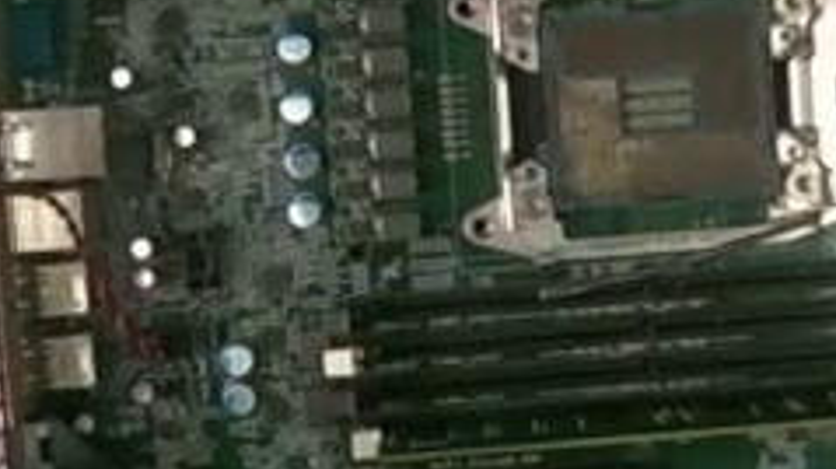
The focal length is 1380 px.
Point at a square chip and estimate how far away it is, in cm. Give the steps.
Pixel: (655, 96)
Opposite edges: (546, 105), (773, 101)
Apparent size = √((773 - 546)² + (105 - 101)²) = 227 px
Physical size ≈ 5.8 cm
Distance = focal length · physical size / apparent size = 1380 · 5.8 / 227 = 35.3 cm
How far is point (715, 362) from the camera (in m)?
0.354
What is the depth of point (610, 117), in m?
0.352
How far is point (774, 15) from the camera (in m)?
0.351
